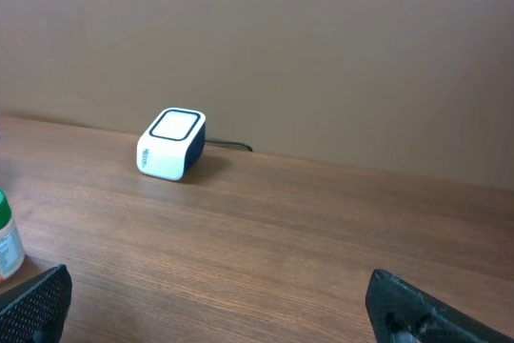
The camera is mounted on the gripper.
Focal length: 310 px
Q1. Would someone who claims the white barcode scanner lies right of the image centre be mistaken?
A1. yes

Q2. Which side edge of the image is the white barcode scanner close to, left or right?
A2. left

